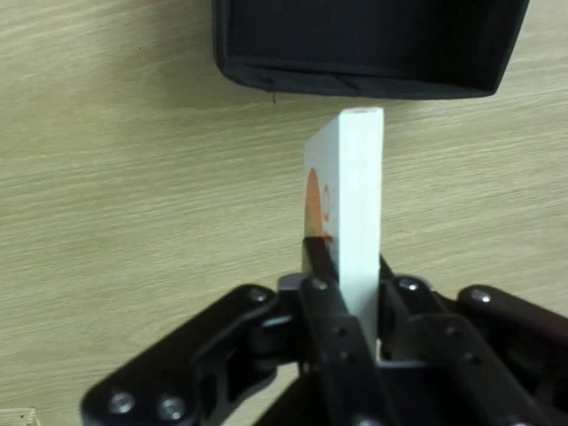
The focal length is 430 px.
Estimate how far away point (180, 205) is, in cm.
33.1
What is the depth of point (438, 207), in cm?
35.4
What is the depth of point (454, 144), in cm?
33.3
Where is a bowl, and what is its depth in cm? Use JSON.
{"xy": [364, 42], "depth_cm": 29.2}
